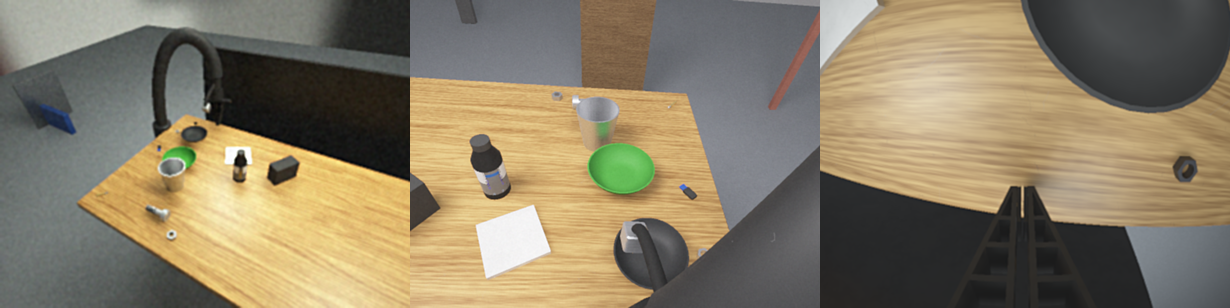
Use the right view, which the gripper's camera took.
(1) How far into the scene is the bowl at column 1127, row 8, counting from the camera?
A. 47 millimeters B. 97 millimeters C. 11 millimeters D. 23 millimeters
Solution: B
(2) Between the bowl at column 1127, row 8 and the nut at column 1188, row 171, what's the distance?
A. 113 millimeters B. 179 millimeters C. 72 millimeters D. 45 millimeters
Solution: A
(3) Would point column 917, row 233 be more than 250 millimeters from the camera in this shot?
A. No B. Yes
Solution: B
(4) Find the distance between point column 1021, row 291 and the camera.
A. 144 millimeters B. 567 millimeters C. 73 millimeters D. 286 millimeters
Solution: D
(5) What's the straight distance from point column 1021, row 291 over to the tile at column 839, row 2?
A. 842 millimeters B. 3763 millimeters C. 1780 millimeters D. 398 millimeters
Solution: D
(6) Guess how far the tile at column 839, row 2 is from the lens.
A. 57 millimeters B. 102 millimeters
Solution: B
